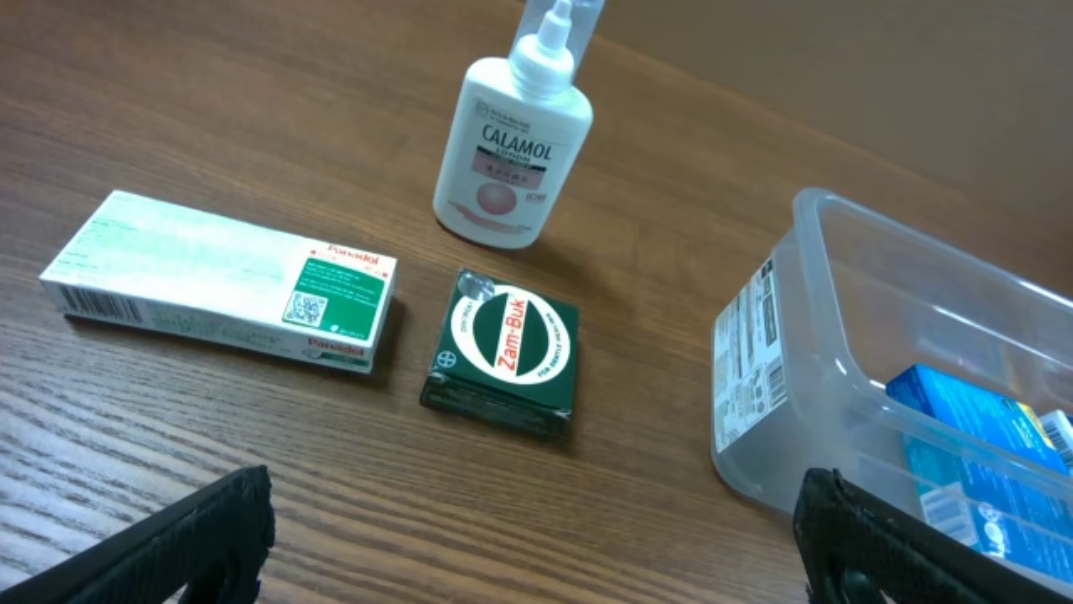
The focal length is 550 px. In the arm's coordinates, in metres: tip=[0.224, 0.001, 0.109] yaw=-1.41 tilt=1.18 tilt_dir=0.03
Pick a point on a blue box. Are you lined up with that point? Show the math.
Blue box: pixel (984, 413)
Going straight down, the gripper lands: below the picture
Error right in the picture ≈ 0.298 m
Error up in the picture ≈ 0.117 m
Picture right, in the arm's axes = (cos(yaw), sin(yaw)) = (cos(-1.41), sin(-1.41)) = (0.160, -0.987)
Picture up, in the arm's axes = (-sin(yaw), cos(yaw)) = (0.987, 0.160)
Move = error right × picture right + error up × picture up = 0.298 × (0.160, -0.987) + 0.117 × (0.987, 0.160) = (0.163, -0.275) m
Target = tip + move = (0.224, 0.001) + (0.163, -0.275) = (0.387, -0.274) m
Length of the move = √(0.163² + (-0.275)²) = 0.320 m
Lined up (within 0.02 m)? 0.320 ≥ 0.02, so no
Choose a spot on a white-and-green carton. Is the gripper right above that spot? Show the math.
White-and-green carton: pixel (173, 269)
Going straight down, the gripper lands: below the picture
Error right in the picture ≈ -0.115 m
Error up in the picture ≈ 0.108 m
Picture right, in the arm's axes = (cos(yaw), sin(yaw)) = (cos(-1.41), sin(-1.41)) = (0.160, -0.987)
Picture up, in the arm's axes = (-sin(yaw), cos(yaw)) = (0.987, 0.160)
Move = error right × picture right + error up × picture up = -0.115 × (0.160, -0.987) + 0.108 × (0.987, 0.160) = (0.088, 0.131) m
Target = tip + move = (0.224, 0.001) + (0.088, 0.131) = (0.312, 0.132) m
Length of the move = √(0.088² + 0.131²) = 0.158 m
Lined up (within 0.02 m)? 0.158 ≥ 0.02, so no
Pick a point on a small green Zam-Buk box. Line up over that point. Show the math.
Small green Zam-Buk box: pixel (505, 361)
Going straight down, the gripper lands: below the picture
Error right in the picture ≈ 0.018 m
Error up in the picture ≈ 0.095 m
Picture right, in the arm's axes = (cos(yaw), sin(yaw)) = (cos(-1.41), sin(-1.41)) = (0.160, -0.987)
Picture up, in the arm's axes = (-sin(yaw), cos(yaw)) = (0.987, 0.160)
Move = error right × picture right + error up × picture up = 0.018 × (0.160, -0.987) + 0.095 × (0.987, 0.160) = (0.097, -0.003) m
Target = tip + move = (0.224, 0.001) + (0.097, -0.003) = (0.321, -0.002) m
Length of the move = √(0.097² + (-0.003)²) = 0.097 m
Lined up before the move (within 0.02 m)? 0.097 ≥ 0.02, so no
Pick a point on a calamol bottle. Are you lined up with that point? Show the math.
Calamol bottle: pixel (523, 114)
Going straight down, the gripper lands: below the picture
Error right in the picture ≈ 0.005 m
Error up in the picture ≈ 0.186 m
Picture right, in the arm's axes = (cos(yaw), sin(yaw)) = (cos(-1.41), sin(-1.41)) = (0.160, -0.987)
Picture up, in the arm's axes = (-sin(yaw), cos(yaw)) = (0.987, 0.160)
Move = error right × picture right + error up × picture up = 0.005 × (0.160, -0.987) + 0.186 × (0.987, 0.160) = (0.184, 0.025) m
Target = tip + move = (0.224, 0.001) + (0.184, 0.025) = (0.408, 0.026) m
Length of the move = √(0.184² + 0.025²) = 0.186 m
Lined up (within 0.02 m)? 0.186 ≥ 0.02, so no
